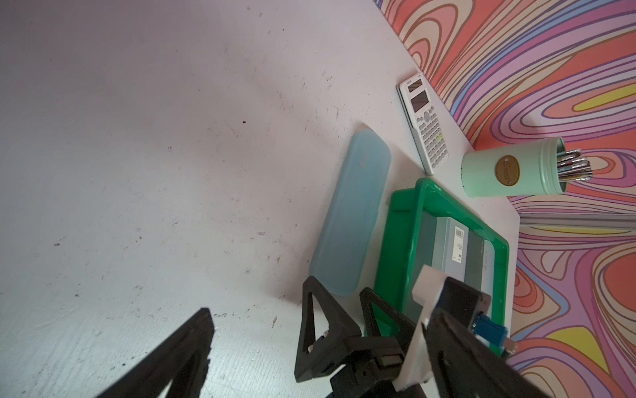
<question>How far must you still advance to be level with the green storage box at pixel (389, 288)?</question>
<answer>About 6.4 inches</answer>
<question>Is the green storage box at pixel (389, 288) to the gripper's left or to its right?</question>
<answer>Right</answer>
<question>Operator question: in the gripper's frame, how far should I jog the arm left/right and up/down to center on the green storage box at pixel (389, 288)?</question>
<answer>Right 4.0 inches and down 6.4 inches</answer>
